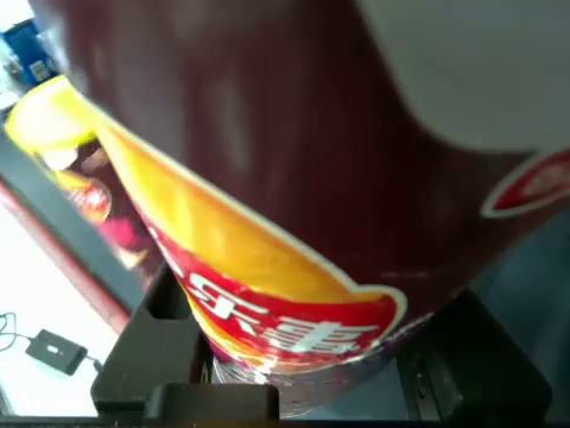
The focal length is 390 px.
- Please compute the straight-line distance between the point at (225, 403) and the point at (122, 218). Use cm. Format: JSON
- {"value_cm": 24.6}
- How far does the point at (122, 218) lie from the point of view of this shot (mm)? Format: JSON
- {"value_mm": 286}
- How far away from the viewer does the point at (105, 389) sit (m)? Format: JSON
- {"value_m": 0.073}
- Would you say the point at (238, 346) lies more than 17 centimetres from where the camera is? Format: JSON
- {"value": false}
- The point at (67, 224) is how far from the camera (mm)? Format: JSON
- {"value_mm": 469}
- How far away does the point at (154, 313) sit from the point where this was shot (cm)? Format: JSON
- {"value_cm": 9.0}
